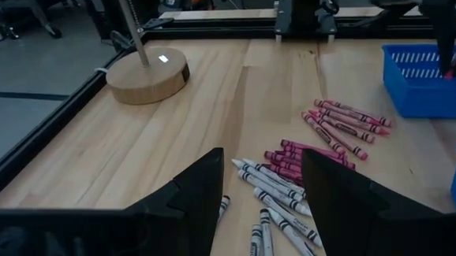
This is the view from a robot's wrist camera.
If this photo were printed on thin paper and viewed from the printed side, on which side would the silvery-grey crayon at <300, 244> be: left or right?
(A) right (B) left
(A) right
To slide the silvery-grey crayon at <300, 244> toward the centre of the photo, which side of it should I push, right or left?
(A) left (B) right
(B) right
